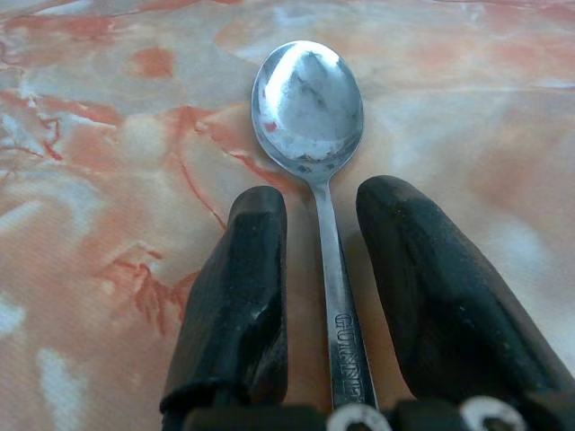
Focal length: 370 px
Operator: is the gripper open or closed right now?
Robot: it's open
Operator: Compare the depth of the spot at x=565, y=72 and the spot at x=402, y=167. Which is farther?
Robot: Between the spot at x=565, y=72 and the spot at x=402, y=167, the object deeper in the scene is the spot at x=565, y=72.
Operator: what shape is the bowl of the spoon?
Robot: it's a rounded oval.
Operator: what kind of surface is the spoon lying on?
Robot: a wrinkled, orange and white patterned covering
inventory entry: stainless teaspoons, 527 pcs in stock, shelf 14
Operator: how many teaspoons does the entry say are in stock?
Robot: 527 pcs
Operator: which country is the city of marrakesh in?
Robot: morocco
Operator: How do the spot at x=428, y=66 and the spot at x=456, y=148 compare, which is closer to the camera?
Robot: Comparing the spot at x=428, y=66 and the spot at x=456, y=148, the smaller distance from the camera belongs to the spot at x=456, y=148.
